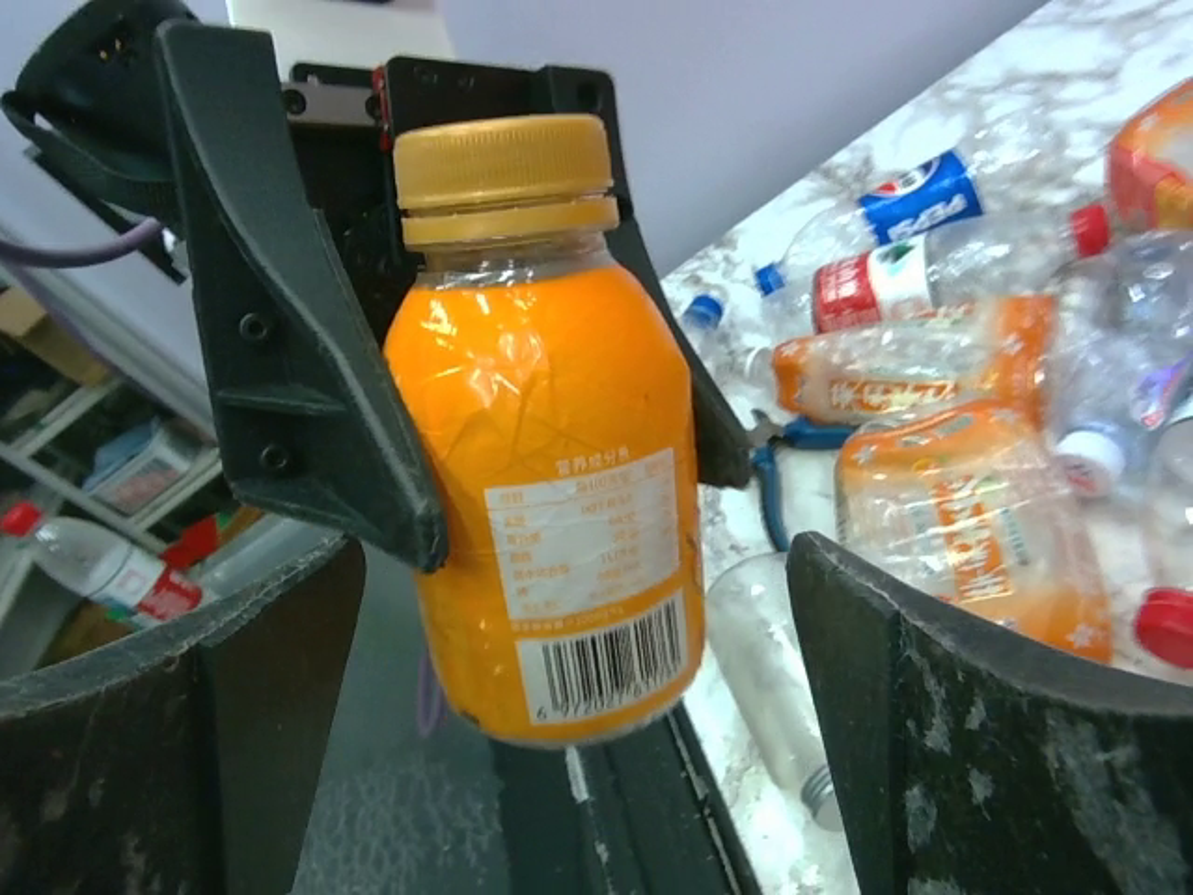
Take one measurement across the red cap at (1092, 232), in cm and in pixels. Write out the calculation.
True size ≈ 3.0 cm
Edge pixels: (1086, 208), (1098, 253)
Size in pixels = sqrt((1098 - 1086)^2 + (253 - 208)^2) = 47 px
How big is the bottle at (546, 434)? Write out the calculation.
True size ≈ 11.2 cm
Edge pixels: (503, 119), (588, 741)
Size in pixels = sqrt((588 - 503)^2 + (741 - 119)^2) = 628 px
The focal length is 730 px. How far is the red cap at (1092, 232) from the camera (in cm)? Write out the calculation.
Distance from the camera = focal length * true size / size in pixels = 730 * 3.0 / 47 = 46.6 cm
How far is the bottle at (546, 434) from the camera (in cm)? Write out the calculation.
Distance from the camera = focal length * true size / size in pixels = 730 * 11.2 / 628 = 13.0 cm
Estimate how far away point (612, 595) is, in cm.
13.0
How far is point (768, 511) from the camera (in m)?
0.481
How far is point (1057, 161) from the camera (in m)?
0.562
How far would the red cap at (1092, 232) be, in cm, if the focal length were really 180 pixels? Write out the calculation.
Distance from the camera = focal length * true size / size in pixels = 180 * 3.0 / 47 = 11.5 cm
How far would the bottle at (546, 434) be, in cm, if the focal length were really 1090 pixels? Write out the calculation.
Distance from the camera = focal length * true size / size in pixels = 1090 * 11.2 / 628 = 19.4 cm
